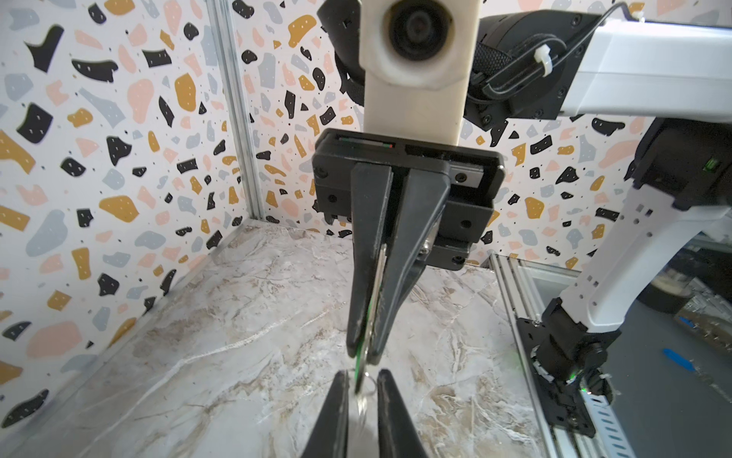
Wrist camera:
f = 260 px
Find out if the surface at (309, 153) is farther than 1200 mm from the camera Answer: Nope.
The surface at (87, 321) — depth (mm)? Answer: Roughly 424 mm.
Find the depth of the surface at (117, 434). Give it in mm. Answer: That's 351 mm.
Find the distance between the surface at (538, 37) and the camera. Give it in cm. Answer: I'd estimate 16.5 cm.
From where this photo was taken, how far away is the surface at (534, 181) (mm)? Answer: 605 mm from the camera.
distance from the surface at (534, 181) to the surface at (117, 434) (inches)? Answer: Roughly 34.6 in in a straight line.
